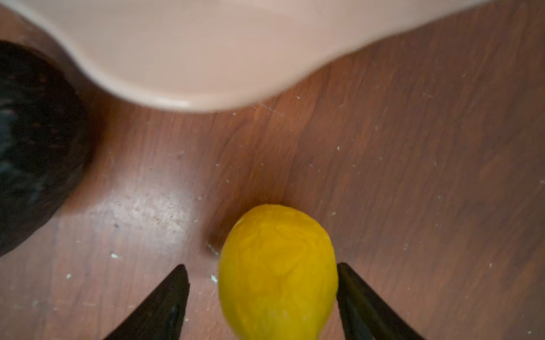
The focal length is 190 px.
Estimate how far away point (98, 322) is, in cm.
11.4
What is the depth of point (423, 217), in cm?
11.8
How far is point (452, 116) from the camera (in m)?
0.108
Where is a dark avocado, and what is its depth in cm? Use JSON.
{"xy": [44, 118], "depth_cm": 6.4}
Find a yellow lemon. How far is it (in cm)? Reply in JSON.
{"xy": [277, 271], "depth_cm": 6.7}
